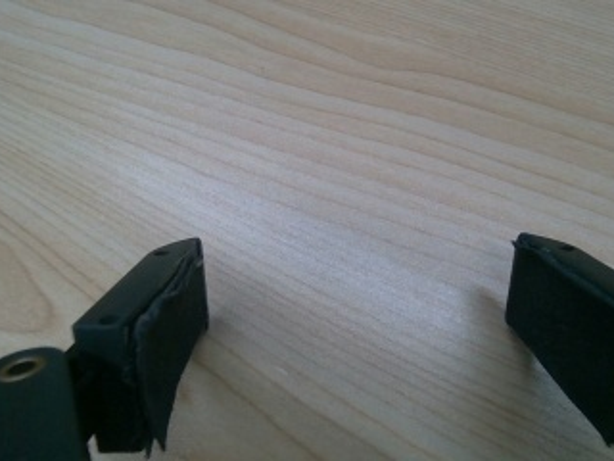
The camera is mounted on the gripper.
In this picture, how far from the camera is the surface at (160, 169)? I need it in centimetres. I'd estimate 13.2 centimetres.
